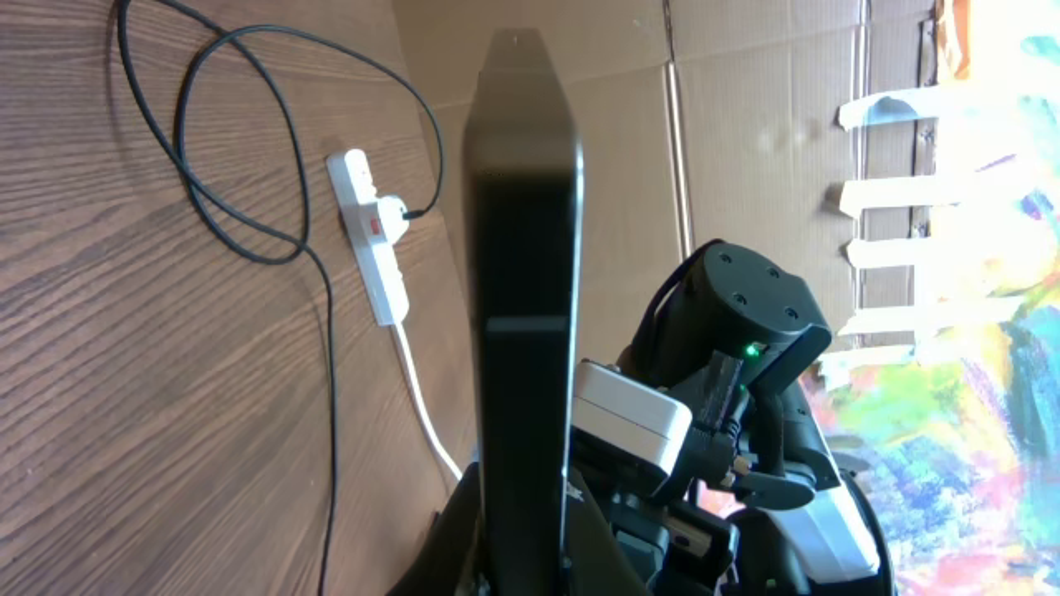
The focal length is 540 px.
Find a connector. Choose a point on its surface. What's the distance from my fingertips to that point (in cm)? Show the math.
Where the fingertips would meet: at (526, 489), depth ~ 9.5 cm
Connector: at (373, 216), depth ~ 58.9 cm
Forward = object depth - fingertip depth = 58.9 - 9.5 = 49.4 cm
Right of the fingertips ~ -17.2 cm
Down from the fingertips ~ -12.4 cm
Straight-line distance = sqrt(forward**2 + right**2 + down**2) = sqrt(49.4**2 + (-17.2)**2 + (-12.4)**2) = 53.8 cm
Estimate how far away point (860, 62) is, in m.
0.872
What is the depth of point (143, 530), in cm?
30.1
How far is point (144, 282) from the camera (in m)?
0.327
